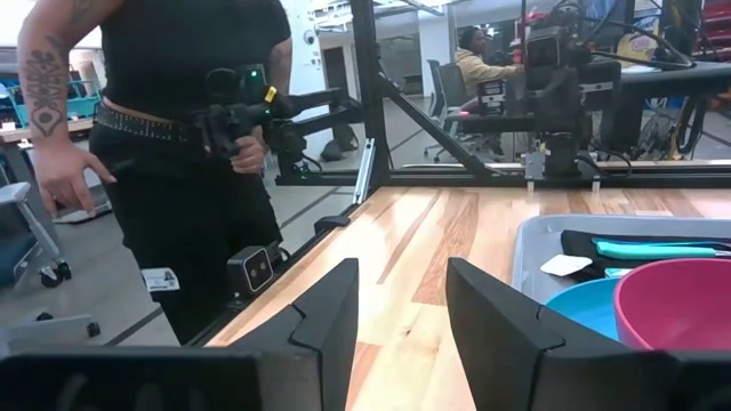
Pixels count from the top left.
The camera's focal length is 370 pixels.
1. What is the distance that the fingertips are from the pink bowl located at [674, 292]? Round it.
I'd put it at 0.26 metres.
